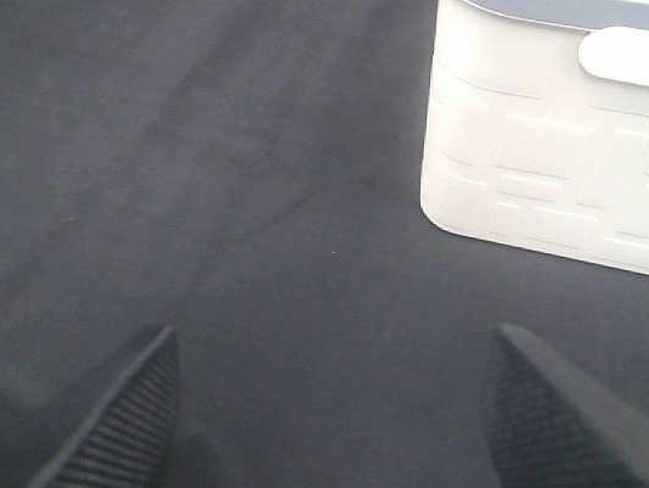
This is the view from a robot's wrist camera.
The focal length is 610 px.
Estimate, in the real 3D scene, the distance from the surface at 15,342 to the white basket @ 575,147. (Unit: centimetres) Just the number.
Answer: 37.0
Depth reading at the surface at 570,135 (centimetres)? Just the number.
Answer: 34.9
From where this photo was taken, how far away is the white basket @ 575,147 (centimetres)? Just the number.
Answer: 35.6
Please tell me the depth of the surface at 526,18 as seen from the camera. (Unit: centimetres) Just the number.
Answer: 29.3
Which would the camera see as farther away: the surface at 15,342 or the surface at 621,41?
Answer: surface at 15,342
Q: distance between the surface at 621,41 and the surface at 199,245 (centimetres)? Just the number.
Answer: 30.1
What is the depth value of the surface at 55,264 (centimetres)? Just the number.
Answer: 43.8
